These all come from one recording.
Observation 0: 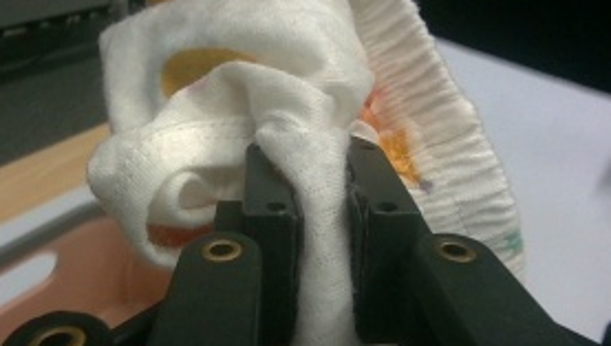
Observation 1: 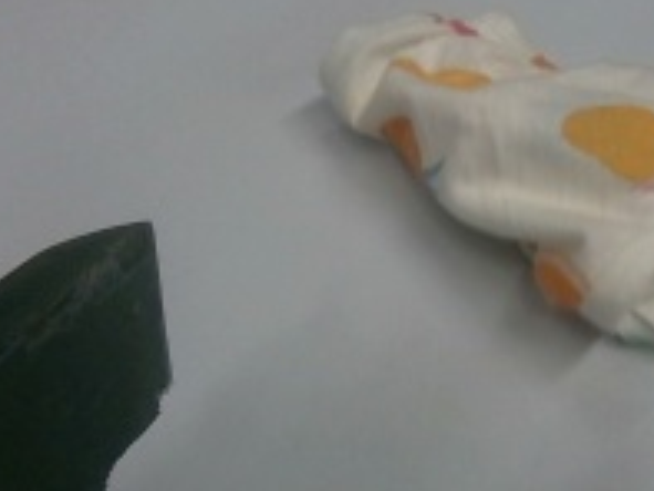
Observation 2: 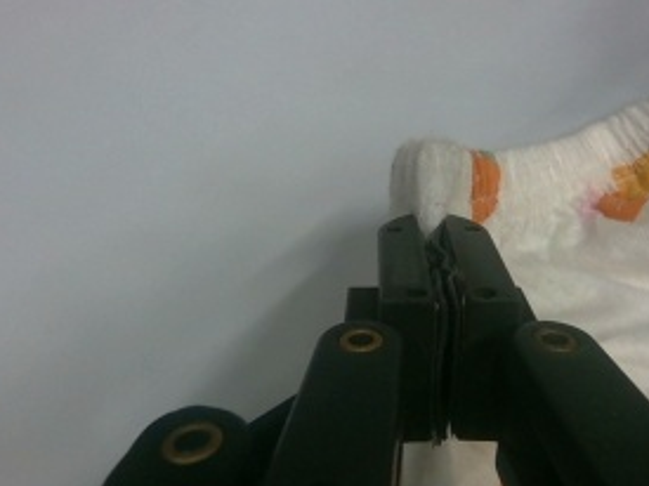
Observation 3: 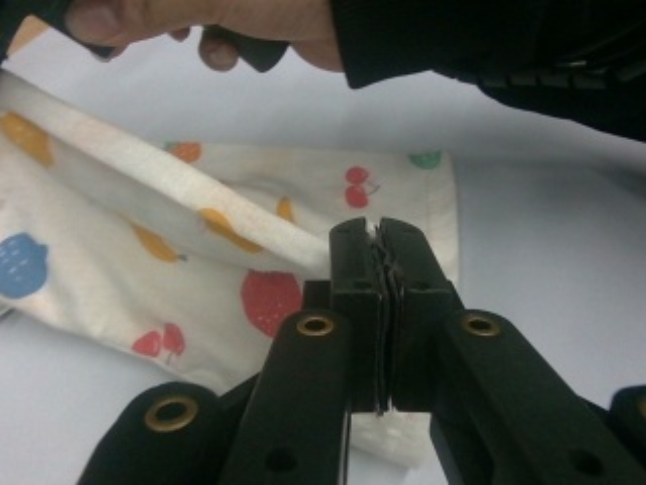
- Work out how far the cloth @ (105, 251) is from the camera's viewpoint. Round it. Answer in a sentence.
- The photo places the cloth @ (105, 251) at a depth of 8 inches.
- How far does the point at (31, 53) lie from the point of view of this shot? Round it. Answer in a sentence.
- The point at (31, 53) appears at a camera distance of 15 inches.
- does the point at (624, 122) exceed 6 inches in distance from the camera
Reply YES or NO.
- YES
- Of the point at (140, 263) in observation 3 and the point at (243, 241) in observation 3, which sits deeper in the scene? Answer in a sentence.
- In terms of distance to the camera, between the point at (140, 263) in observation 3 and the point at (243, 241) in observation 3 the larger belongs to the point at (140, 263) in observation 3.
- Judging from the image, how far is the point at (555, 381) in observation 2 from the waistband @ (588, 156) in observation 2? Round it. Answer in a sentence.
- distance from the point at (555, 381) in observation 2 to the waistband @ (588, 156) in observation 2 is roughly 4 inches
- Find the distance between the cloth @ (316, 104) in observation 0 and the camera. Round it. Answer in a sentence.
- Along the camera's viewing axis, the cloth @ (316, 104) in observation 0 is 4 inches out.
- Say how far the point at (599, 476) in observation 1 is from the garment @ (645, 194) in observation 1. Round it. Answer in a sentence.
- Taking depth into account, the point at (599, 476) in observation 1 and the garment @ (645, 194) in observation 1 are 3 inches apart.
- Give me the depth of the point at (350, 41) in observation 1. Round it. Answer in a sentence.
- The distance between the lens and the point at (350, 41) in observation 1 is 10 inches.
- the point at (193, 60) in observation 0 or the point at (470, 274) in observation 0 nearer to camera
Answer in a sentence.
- The nearer to the camera, of the point at (193, 60) in observation 0 and the point at (470, 274) in observation 0, is the point at (470, 274) in observation 0.
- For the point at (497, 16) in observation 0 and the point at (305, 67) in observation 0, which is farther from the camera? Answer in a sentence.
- Of the point at (497, 16) in observation 0 and the point at (305, 67) in observation 0, the camera is farther from the point at (497, 16) in observation 0.
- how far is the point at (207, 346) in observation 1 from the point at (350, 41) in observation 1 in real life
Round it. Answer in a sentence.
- As the crow flies, the point at (350, 41) in observation 1 to the point at (207, 346) in observation 1 is 5 inches.
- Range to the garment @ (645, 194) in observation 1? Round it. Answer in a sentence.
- Looking through the camera, the garment @ (645, 194) in observation 1 is about 7 inches away.
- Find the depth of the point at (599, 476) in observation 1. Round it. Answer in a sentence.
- Along the camera's viewing axis, the point at (599, 476) in observation 1 is 7 inches out.
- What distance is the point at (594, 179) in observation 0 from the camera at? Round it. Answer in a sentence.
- The z-distance from the camera to the point at (594, 179) in observation 0 is 21 inches.
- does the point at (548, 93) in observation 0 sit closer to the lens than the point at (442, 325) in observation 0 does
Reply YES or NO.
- NO
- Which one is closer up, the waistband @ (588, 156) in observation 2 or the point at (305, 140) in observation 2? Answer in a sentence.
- For the waistband @ (588, 156) in observation 2 versus the point at (305, 140) in observation 2, closer to the camera is the waistband @ (588, 156) in observation 2.
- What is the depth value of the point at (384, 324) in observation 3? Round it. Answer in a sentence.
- The point at (384, 324) in observation 3 sits 3 inches from the camera.
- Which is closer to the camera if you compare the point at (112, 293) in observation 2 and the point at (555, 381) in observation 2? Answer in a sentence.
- Checking the point at (112, 293) in observation 2 against the point at (555, 381) in observation 2, the one with less depth is the point at (555, 381) in observation 2.
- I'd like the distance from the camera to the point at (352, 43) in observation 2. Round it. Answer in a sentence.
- Looking through the camera, the point at (352, 43) in observation 2 is about 7 inches away.
